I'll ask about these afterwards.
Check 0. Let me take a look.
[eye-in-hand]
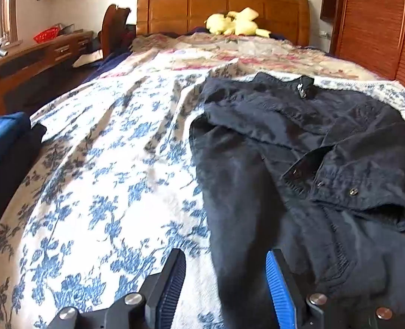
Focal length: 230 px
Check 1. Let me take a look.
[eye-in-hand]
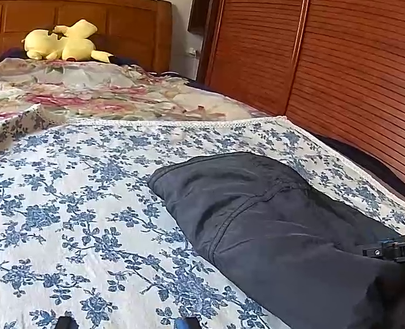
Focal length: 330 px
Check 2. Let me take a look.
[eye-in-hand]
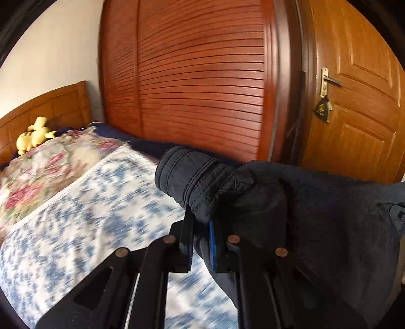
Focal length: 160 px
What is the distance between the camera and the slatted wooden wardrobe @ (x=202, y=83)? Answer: Somewhere near 468 mm.
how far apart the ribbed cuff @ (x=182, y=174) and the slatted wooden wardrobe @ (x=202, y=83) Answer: Straight line: 452 mm.
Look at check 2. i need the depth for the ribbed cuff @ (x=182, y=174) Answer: It's roughly 121 mm from the lens.
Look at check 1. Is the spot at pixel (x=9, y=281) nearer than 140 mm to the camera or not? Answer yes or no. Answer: No.
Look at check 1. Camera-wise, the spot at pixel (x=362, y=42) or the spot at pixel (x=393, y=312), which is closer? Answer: The spot at pixel (x=393, y=312) is nearer the lens.
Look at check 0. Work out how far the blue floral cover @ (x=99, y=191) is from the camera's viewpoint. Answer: Estimated at 241 mm.
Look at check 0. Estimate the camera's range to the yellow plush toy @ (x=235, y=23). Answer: Estimated at 1504 mm.
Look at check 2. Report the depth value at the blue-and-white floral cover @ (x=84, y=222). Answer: Roughly 305 mm.
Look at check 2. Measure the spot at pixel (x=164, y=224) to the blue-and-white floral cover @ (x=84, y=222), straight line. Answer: It's about 232 mm.
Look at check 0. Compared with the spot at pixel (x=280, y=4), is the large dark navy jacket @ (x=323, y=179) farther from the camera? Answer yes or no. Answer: No.
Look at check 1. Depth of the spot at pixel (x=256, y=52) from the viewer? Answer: Around 1528 mm.
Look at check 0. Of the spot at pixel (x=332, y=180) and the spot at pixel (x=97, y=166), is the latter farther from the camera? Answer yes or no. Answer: Yes.
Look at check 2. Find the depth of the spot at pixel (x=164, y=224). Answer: About 310 mm from the camera.
